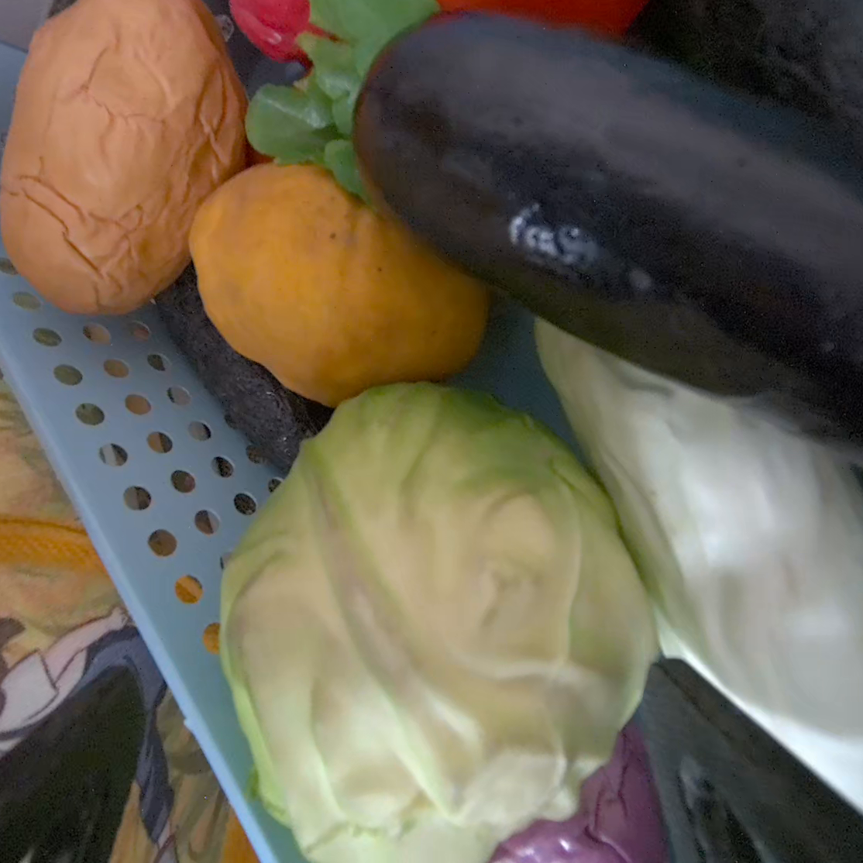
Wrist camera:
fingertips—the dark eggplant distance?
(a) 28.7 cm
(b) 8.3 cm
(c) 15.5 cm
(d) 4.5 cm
(b) 8.3 cm
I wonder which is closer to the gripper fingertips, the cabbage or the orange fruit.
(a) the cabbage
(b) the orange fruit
(a) the cabbage
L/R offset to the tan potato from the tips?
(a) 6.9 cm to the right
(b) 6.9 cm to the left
(b) 6.9 cm to the left
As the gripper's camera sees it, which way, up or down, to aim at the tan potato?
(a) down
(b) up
(b) up
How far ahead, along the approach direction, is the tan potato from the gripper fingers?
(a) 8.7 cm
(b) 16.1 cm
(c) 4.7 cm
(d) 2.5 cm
(a) 8.7 cm
